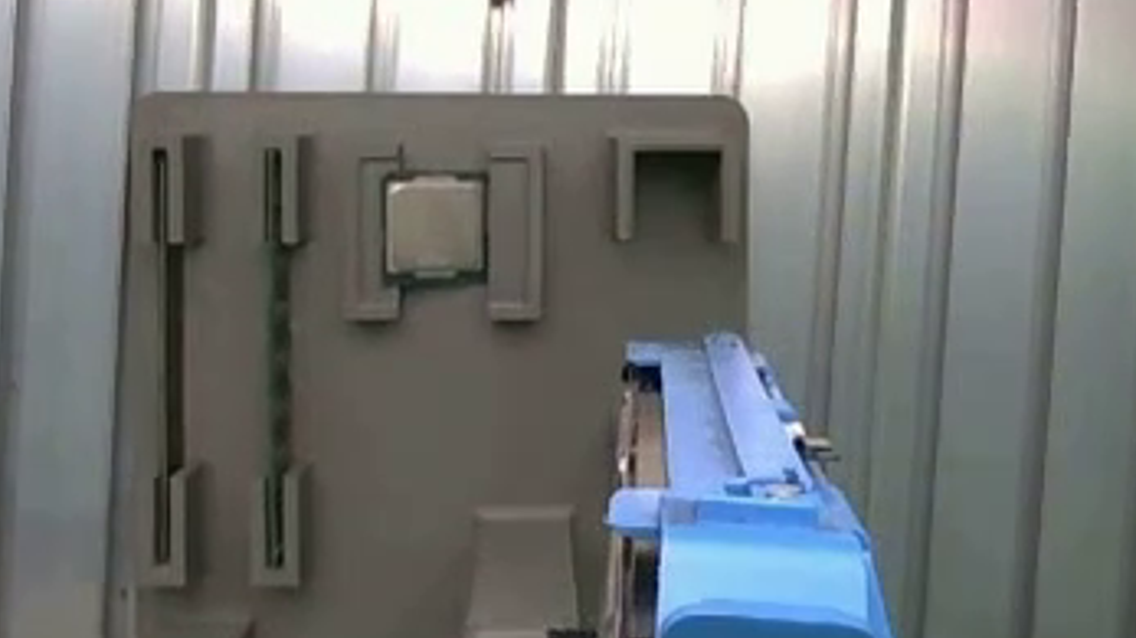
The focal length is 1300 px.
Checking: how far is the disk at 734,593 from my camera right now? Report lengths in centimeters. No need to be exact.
I'd estimate 11 centimeters.
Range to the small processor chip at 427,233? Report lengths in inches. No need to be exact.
That's 17 inches.
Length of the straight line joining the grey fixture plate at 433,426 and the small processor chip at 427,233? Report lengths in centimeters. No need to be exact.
Looks like 7 centimeters.
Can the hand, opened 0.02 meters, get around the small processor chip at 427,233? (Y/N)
N
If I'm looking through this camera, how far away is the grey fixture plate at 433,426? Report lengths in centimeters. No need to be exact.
Looks like 44 centimeters.
